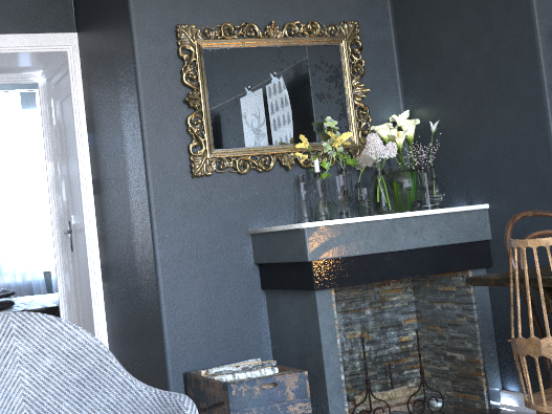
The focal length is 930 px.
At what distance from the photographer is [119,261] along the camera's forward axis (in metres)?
5.08

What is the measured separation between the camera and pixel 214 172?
4.65 meters

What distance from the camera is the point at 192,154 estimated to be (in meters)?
4.57

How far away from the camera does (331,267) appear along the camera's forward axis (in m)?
4.22

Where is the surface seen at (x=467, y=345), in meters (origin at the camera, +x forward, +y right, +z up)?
(4.64, 0.92, -0.67)

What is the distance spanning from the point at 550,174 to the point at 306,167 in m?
1.23

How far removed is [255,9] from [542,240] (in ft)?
8.47

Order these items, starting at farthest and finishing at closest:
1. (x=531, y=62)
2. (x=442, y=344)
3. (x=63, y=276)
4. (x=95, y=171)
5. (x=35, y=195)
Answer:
(x=35, y=195) > (x=63, y=276) > (x=95, y=171) > (x=442, y=344) > (x=531, y=62)

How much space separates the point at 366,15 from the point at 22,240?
5.85m

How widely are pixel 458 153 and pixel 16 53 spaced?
278 cm

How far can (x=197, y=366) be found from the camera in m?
4.54

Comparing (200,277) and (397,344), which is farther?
(397,344)

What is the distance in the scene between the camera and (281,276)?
4.48 meters

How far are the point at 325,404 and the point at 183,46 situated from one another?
6.05 feet

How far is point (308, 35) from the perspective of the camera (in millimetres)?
4887

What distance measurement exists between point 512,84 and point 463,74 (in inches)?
14.2

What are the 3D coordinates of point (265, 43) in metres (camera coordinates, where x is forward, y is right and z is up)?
(4.78, -0.05, 0.84)

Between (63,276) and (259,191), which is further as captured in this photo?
(63,276)

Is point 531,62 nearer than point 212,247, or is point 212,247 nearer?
point 531,62

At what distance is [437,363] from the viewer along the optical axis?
16.0 ft

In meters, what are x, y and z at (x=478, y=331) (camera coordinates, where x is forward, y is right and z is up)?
(4.57, 0.96, -0.59)

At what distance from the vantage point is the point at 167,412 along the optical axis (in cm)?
227

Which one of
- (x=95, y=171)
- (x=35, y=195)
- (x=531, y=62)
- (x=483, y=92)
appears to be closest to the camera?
(x=531, y=62)
